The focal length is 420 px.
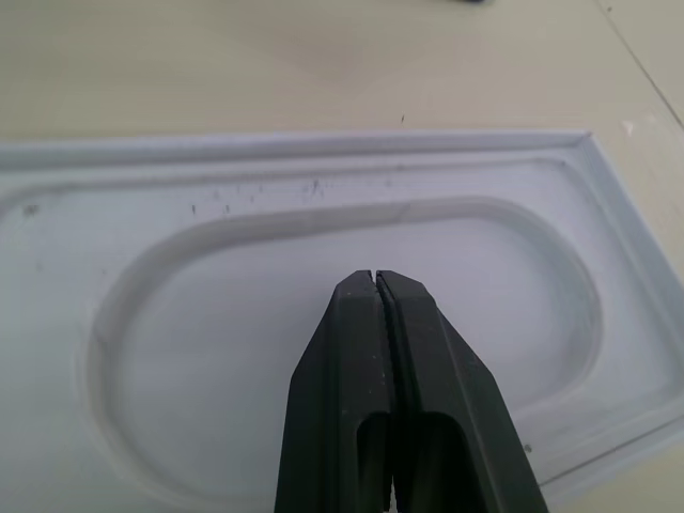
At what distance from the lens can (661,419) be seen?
117 mm

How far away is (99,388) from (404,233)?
84mm

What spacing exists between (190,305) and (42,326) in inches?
1.14

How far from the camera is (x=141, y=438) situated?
0.269 ft

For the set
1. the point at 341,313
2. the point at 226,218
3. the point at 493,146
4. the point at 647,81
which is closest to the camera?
the point at 341,313

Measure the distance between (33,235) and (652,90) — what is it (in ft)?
0.954

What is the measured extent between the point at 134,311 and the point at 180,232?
21 millimetres

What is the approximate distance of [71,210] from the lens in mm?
97

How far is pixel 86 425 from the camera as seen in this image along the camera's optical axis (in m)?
0.080

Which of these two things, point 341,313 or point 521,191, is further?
point 521,191

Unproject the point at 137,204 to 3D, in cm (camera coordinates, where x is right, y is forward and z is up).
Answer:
(-4.8, 10.1, 1.2)

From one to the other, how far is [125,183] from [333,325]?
66 mm

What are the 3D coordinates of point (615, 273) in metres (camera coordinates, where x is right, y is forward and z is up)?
(0.093, 0.139, -0.006)

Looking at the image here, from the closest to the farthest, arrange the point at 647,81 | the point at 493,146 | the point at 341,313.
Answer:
the point at 341,313, the point at 493,146, the point at 647,81

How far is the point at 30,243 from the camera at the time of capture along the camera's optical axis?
0.092 meters

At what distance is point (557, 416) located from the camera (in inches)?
4.24

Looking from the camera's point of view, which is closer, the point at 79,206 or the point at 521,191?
the point at 79,206

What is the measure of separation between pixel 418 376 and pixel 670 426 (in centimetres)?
10.4

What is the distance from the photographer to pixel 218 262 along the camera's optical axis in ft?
0.335

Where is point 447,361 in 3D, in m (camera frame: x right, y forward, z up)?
(0.017, 0.064, -0.016)

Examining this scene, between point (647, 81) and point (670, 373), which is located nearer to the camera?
point (670, 373)

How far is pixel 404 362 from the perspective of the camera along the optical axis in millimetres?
65

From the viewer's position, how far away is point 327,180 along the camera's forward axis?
0.119m
